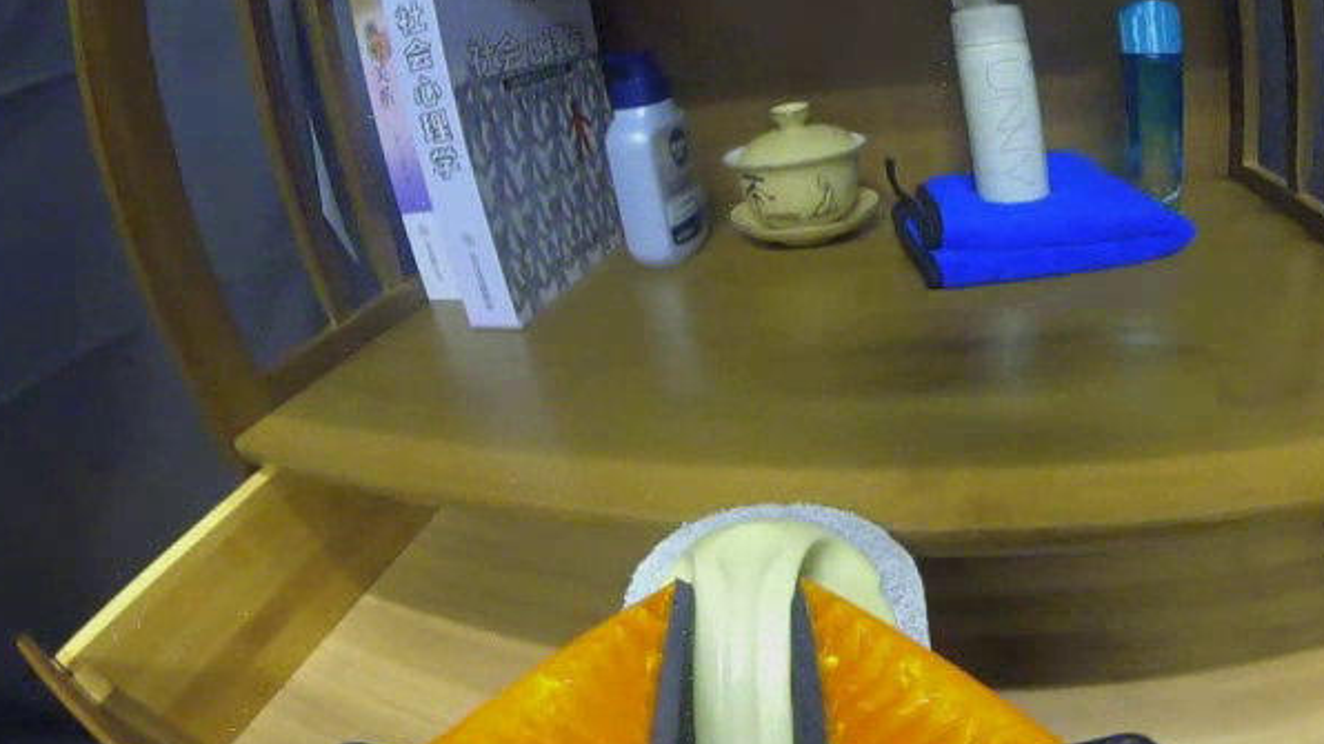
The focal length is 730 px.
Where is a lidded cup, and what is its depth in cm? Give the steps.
Pixel: (800, 174)
Edges: (735, 191), (857, 159)
Apparent size = sqrt((857 - 735)**2 + (191 - 159)**2) = 126 px
Real size ~ 6.9 cm
Distance from the camera = focal length * real size / apparent size = 730 * 6.9 / 126 = 40.0 cm
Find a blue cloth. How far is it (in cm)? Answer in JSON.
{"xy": [1051, 223], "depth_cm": 32.4}
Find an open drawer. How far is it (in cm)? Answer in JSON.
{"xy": [360, 631], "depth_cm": 28.7}
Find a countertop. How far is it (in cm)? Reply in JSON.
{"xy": [896, 389], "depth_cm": 25.2}
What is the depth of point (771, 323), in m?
0.318
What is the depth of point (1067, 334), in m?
0.265
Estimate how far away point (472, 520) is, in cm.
36.7
